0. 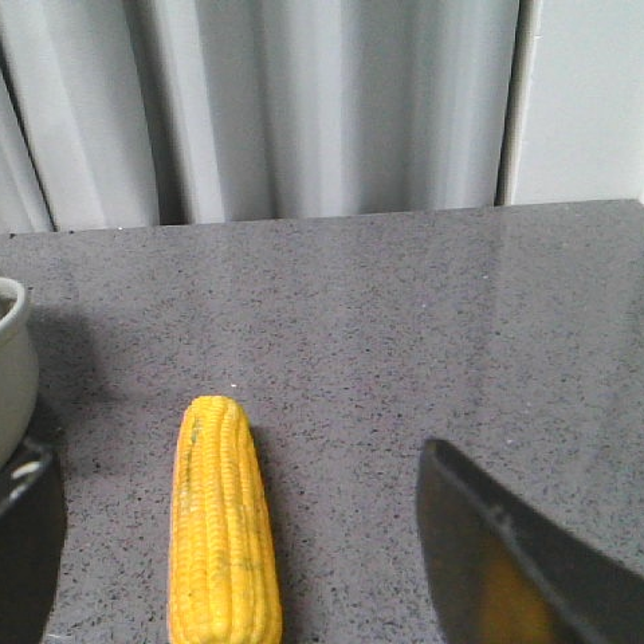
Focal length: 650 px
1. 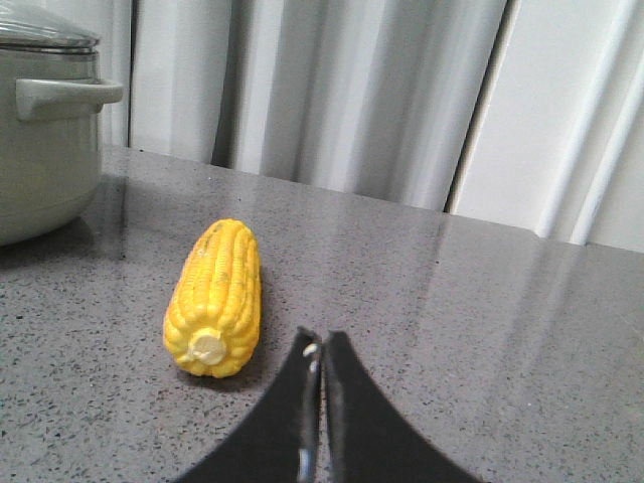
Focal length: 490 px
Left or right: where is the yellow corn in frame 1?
left

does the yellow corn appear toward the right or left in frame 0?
left

